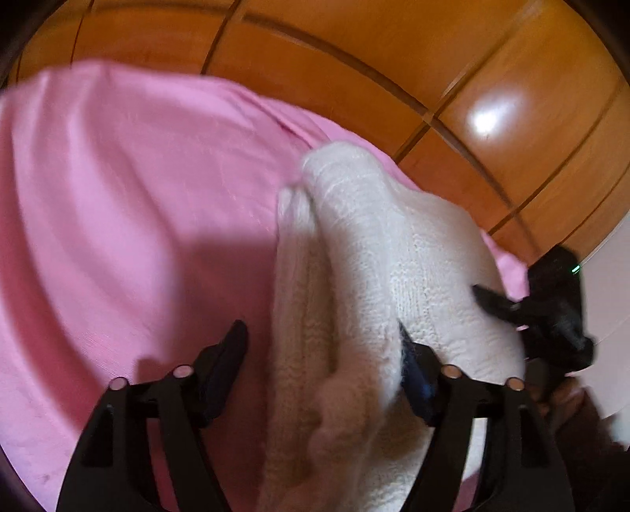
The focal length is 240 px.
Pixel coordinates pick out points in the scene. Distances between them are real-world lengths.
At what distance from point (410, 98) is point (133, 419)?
460 mm

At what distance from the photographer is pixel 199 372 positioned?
73mm

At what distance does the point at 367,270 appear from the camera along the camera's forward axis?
10.9 cm

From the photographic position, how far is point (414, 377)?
0.077 metres

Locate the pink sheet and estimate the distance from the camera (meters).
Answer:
(138,197), 0.144 meters

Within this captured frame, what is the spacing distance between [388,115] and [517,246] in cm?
54.8

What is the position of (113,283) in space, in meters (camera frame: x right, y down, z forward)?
(-0.119, 0.012, 0.108)

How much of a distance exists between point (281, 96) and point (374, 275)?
0.350 metres

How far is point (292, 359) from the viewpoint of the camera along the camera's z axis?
107mm

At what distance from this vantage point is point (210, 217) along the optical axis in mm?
168

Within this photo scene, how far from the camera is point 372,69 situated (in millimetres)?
270

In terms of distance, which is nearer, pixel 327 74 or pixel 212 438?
pixel 212 438

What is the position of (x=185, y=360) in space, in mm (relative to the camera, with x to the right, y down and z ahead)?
(-68, 52, 110)

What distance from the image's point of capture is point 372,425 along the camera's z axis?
0.235 ft

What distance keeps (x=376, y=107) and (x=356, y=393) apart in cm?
39.6

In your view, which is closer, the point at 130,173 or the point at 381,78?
the point at 130,173

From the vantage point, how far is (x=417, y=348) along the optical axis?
8.7cm

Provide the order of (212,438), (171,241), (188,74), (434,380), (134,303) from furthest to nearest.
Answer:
(188,74)
(171,241)
(134,303)
(212,438)
(434,380)
